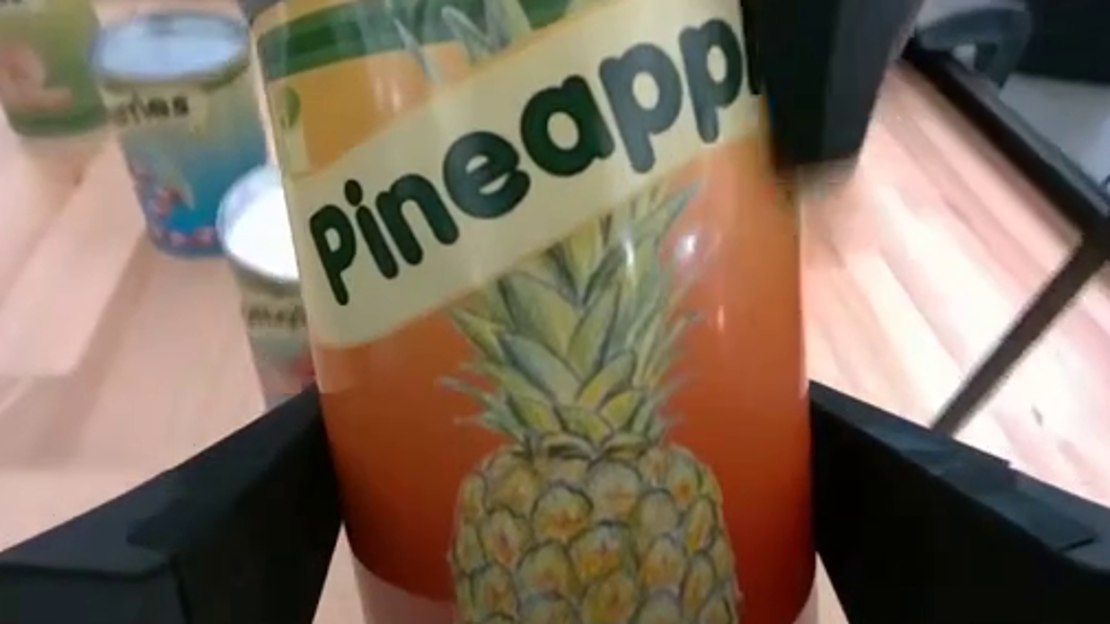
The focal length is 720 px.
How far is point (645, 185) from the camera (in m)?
0.070
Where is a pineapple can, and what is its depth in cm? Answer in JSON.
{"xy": [555, 280], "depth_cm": 7.1}
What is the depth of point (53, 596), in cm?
4.5
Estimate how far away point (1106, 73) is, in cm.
236.8
